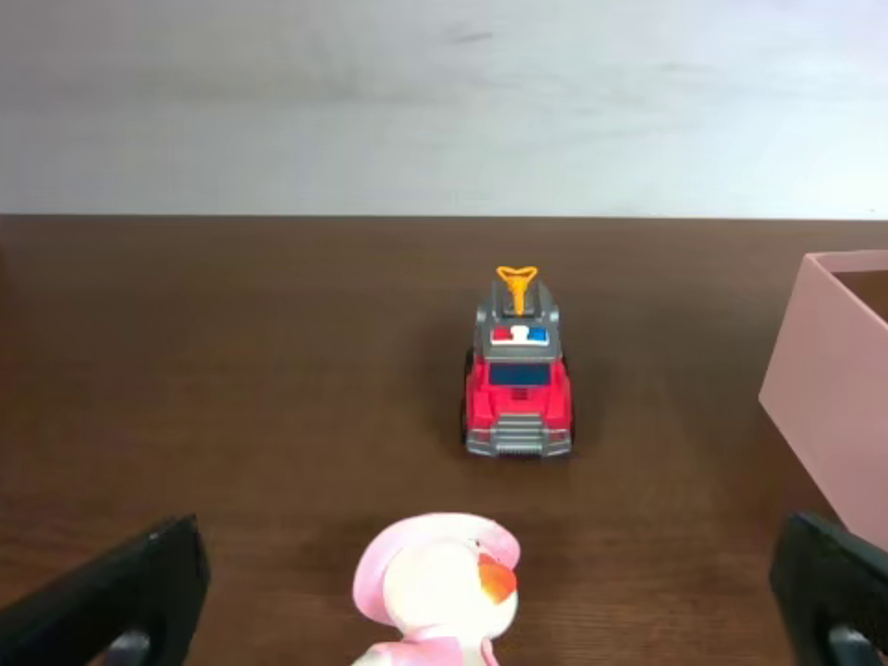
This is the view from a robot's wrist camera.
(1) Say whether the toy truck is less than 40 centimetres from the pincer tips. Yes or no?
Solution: yes
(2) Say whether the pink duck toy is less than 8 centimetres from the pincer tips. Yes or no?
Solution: no
